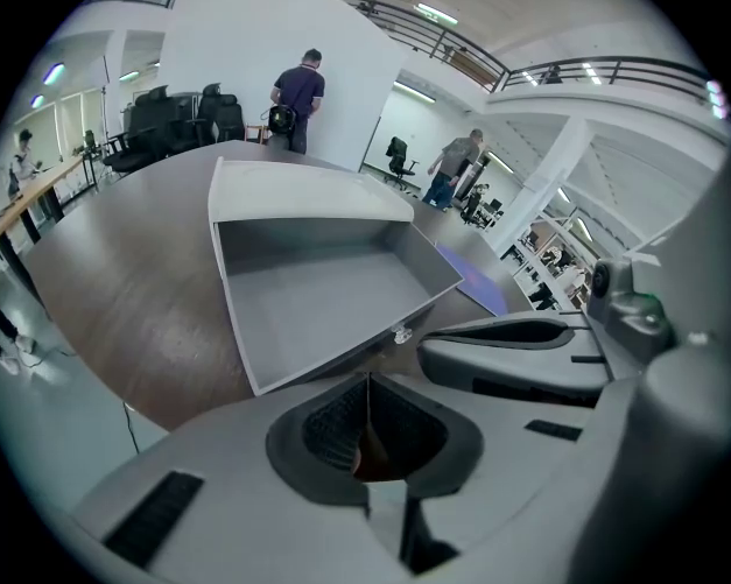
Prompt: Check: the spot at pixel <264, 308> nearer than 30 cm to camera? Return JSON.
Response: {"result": true}

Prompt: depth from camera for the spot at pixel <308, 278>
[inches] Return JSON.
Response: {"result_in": 7.2}

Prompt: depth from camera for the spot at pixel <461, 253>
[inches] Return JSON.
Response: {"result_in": 17.0}

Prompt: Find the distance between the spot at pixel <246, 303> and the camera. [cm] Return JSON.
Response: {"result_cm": 14.1}

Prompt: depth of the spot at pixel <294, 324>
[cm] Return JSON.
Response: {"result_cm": 14.9}

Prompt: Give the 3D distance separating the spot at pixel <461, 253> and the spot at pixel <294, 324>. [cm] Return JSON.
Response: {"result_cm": 44.9}

